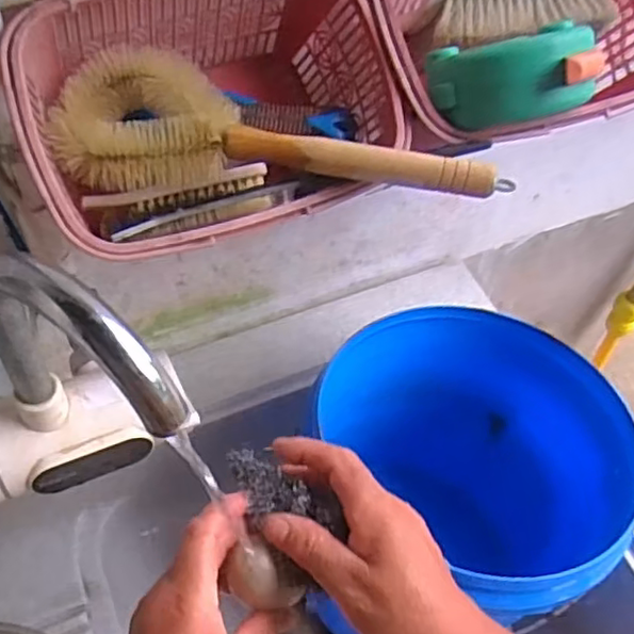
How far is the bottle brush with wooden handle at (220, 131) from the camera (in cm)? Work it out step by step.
Edges: (56, 163), (494, 166)
Physical span ≈ 25.0 cm
Apparent span = √((494 - 56)² + (166 - 163)²) = 438 px
Focal length ≈ 700 px
Depth = focal length × physical span / apparent span = 700 × 25.0 / 438 = 40.0 cm
